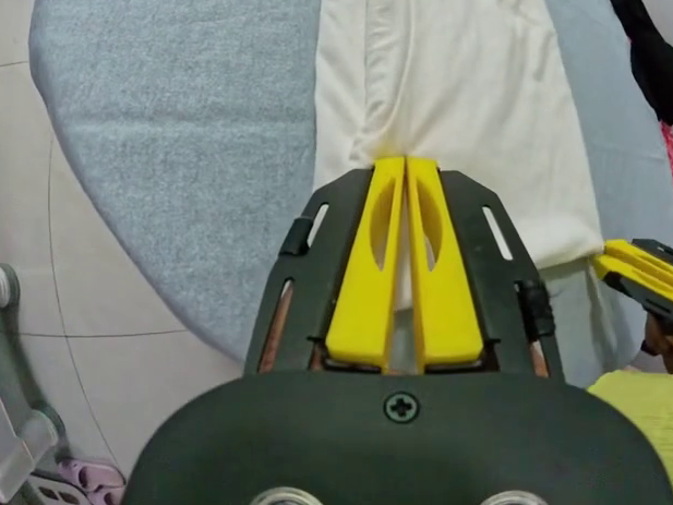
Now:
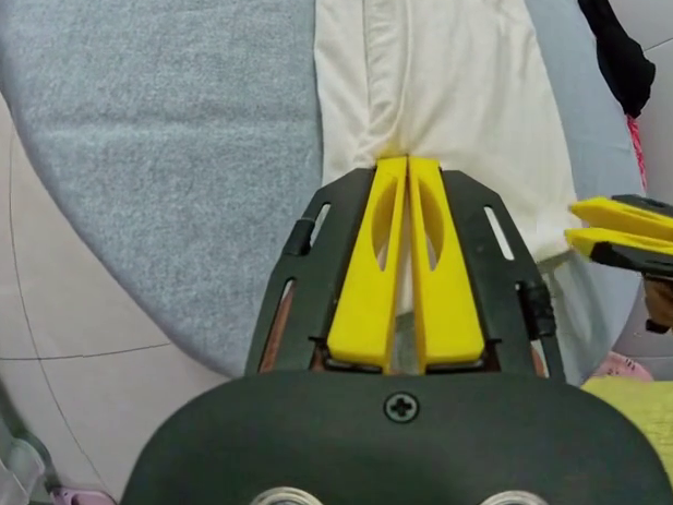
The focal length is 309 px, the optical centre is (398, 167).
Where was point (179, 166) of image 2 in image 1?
[186, 159]
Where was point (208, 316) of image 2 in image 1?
[202, 291]
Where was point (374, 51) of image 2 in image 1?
[373, 55]
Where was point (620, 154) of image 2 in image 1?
[650, 163]
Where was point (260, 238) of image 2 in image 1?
[254, 226]
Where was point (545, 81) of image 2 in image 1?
[565, 84]
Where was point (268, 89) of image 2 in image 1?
[271, 92]
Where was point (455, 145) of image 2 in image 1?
[455, 145]
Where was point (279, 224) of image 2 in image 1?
[273, 214]
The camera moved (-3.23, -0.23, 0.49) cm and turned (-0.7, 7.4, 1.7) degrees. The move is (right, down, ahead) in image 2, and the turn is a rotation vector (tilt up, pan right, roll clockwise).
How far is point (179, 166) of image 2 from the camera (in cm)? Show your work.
In image 1: (186, 159)
Lens distortion: too large to triangulate
Depth by eye ≈ 13.9 cm
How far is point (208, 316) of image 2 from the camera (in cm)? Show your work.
In image 1: (202, 291)
Lens distortion: too large to triangulate
Depth by eye ≈ 12.9 cm
